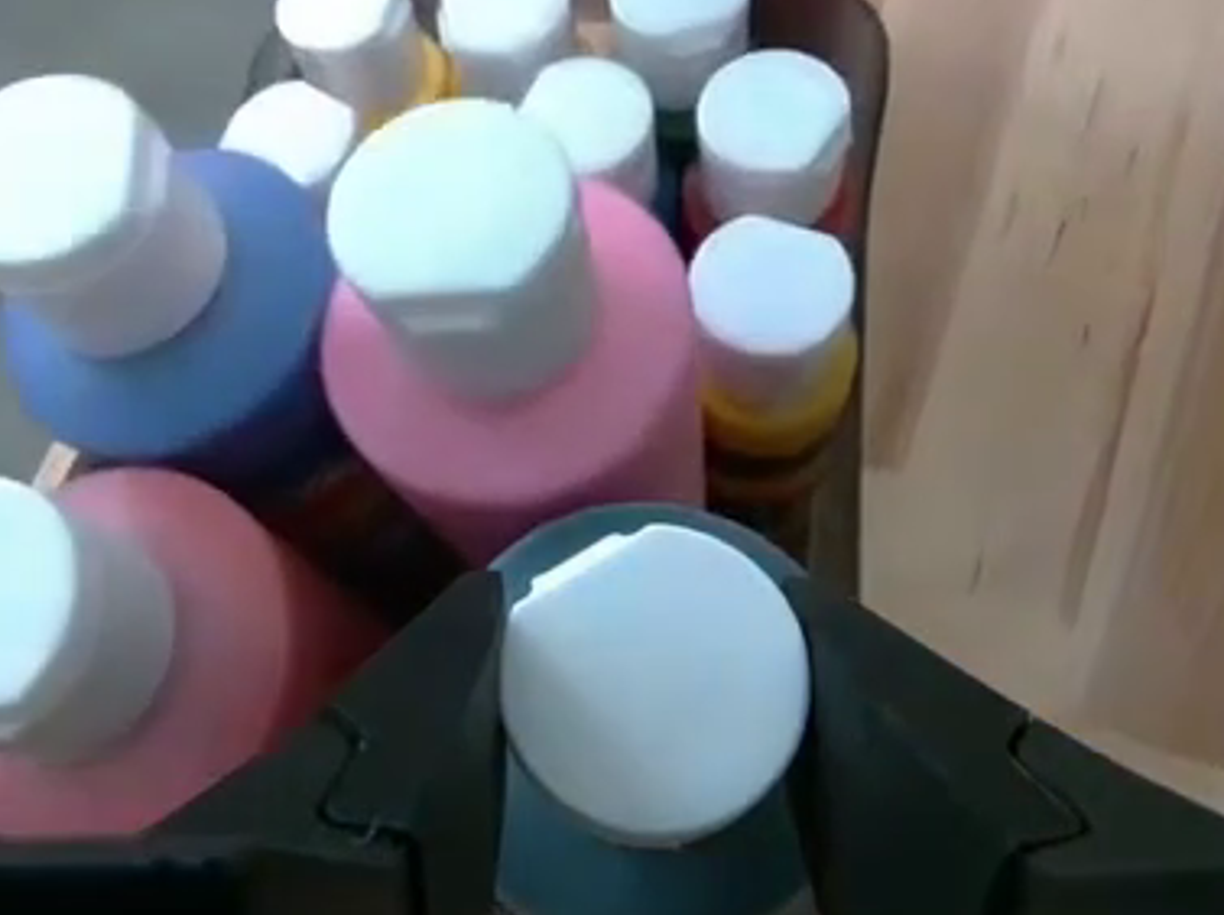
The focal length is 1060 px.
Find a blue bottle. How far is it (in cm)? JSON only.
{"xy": [144, 244], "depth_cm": 11.8}
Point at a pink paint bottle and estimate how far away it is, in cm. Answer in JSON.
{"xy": [508, 335], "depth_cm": 11.4}
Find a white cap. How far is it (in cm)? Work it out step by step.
Position in the image: (650, 644)
Edges: (580, 556), (735, 819)
Size in the image = sqrt((735 - 580)**2 + (819 - 556)**2) = 305 px
Physical size ~ 2.5 cm
Depth = focal length * physical size / size in the image = 1060 * 2.5 / 305 = 8.7 cm
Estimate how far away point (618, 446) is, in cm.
12.7
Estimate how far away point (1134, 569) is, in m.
0.240
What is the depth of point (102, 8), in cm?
156.6
